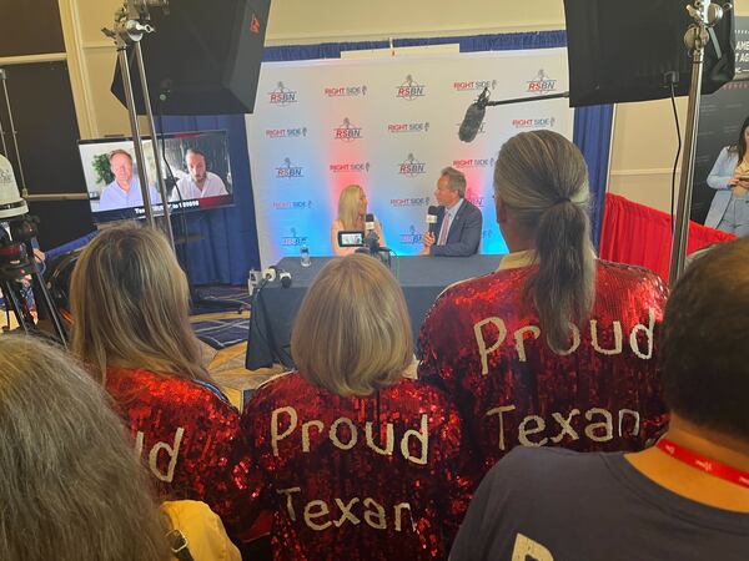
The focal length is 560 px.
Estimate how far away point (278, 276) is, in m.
3.403
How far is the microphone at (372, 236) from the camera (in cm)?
370.9
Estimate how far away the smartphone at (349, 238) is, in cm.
371.9
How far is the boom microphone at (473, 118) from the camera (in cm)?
389.6
